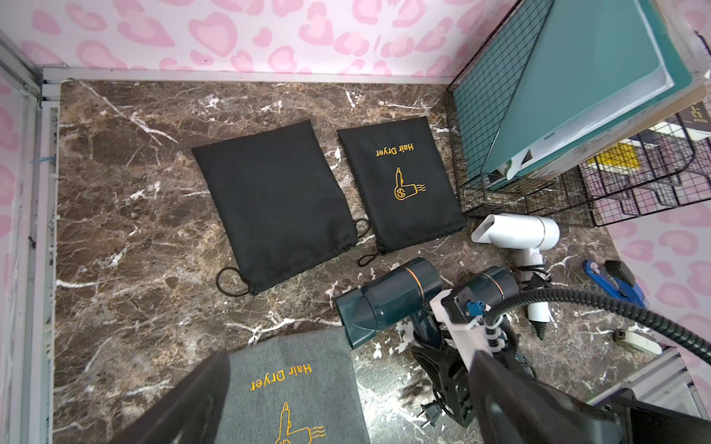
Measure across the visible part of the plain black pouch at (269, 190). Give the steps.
Physical size ~ 23.8 cm
Edge pixels: (256, 134), (291, 276)
Apparent size = sqrt((291 - 256)**2 + (276 - 134)**2) = 146 px
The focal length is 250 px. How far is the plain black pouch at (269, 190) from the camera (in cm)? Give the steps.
Distance from the camera = focal length * physical size / apparent size = 250 * 23.8 / 146 = 40.8 cm
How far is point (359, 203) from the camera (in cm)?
47.3
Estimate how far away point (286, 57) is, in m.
0.497
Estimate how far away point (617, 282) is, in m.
0.552
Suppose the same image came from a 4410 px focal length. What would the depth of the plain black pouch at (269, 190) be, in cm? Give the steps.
Distance from the camera = focal length * physical size / apparent size = 4410 * 23.8 / 146 = 718.9 cm
